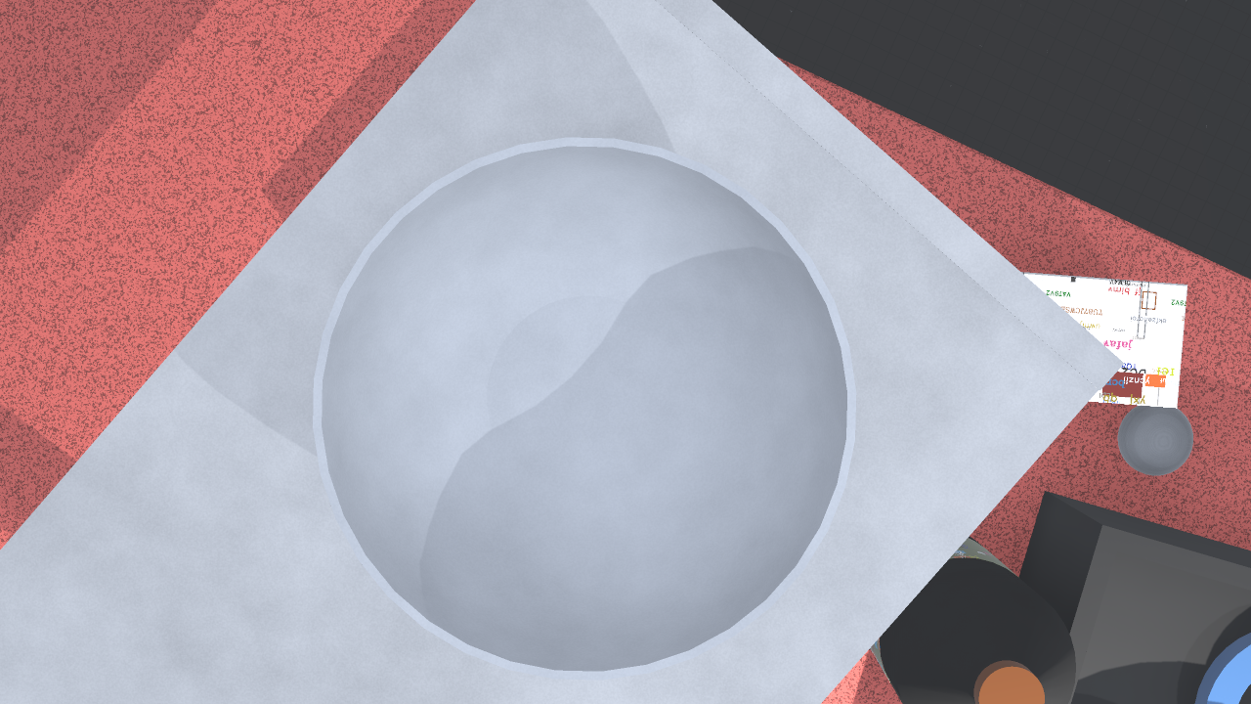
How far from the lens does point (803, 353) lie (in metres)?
0.813

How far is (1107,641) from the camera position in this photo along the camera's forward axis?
1360 mm

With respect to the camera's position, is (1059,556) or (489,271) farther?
(1059,556)

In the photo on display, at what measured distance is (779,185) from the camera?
85.0 centimetres

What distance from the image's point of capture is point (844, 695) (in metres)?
1.365

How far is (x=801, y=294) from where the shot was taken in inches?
31.46

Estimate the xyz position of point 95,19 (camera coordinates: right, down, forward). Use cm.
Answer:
(-30.9, -19.4, 135.1)

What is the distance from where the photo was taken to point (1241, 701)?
136.1 cm

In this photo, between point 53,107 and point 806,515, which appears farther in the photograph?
point 53,107

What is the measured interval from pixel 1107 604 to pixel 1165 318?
0.814 feet

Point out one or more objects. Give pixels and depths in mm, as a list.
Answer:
- ball (1155, 439): 1315 mm

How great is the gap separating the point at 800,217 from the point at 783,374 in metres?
0.063

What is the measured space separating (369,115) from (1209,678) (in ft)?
1.934

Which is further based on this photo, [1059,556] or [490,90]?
[1059,556]

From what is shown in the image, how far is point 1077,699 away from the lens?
53.61 inches

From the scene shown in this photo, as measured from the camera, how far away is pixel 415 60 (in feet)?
4.432

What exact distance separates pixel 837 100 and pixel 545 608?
59.8 centimetres

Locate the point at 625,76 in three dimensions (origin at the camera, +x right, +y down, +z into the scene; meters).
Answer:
(0.000, -0.101, 0.848)
